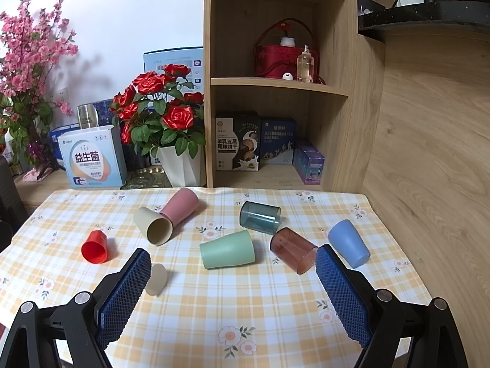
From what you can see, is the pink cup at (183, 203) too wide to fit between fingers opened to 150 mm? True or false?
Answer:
false
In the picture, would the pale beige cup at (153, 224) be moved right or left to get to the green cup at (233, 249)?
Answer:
right
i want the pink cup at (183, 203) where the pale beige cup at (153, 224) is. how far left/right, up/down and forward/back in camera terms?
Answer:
left: 66 mm, down: 51 mm and back: 50 mm
